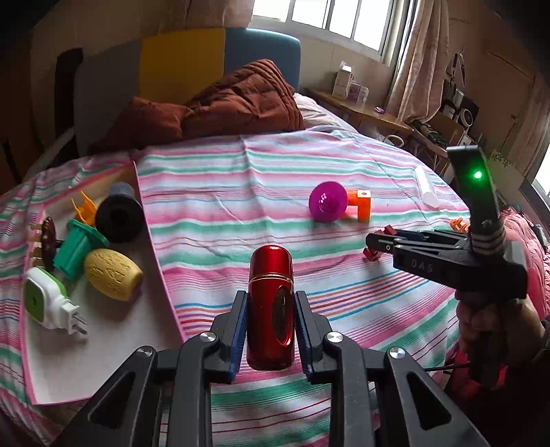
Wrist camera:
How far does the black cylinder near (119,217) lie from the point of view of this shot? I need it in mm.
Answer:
180 mm.
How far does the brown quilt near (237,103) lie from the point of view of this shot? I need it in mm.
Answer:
401 mm.
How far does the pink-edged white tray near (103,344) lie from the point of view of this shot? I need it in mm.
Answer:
126 mm.
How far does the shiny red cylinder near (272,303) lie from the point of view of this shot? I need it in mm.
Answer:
101 mm.
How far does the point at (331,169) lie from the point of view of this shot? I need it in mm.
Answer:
380 mm.
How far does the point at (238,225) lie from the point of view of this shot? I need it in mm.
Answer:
247 mm.
